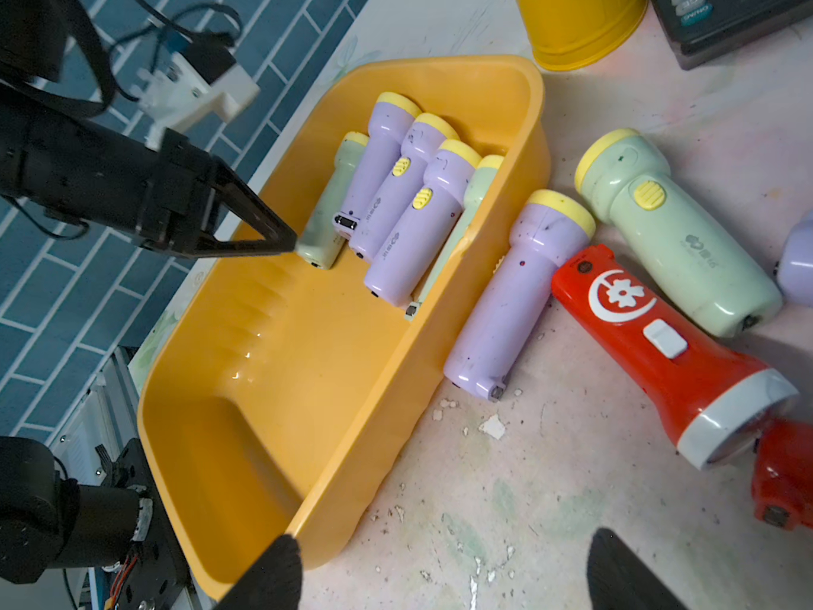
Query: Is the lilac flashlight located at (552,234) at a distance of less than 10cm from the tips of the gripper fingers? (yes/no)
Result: no
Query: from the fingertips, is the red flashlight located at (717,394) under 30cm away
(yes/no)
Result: yes
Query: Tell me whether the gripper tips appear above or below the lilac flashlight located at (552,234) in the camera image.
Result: below
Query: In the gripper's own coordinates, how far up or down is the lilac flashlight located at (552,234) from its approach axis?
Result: 2.6cm up
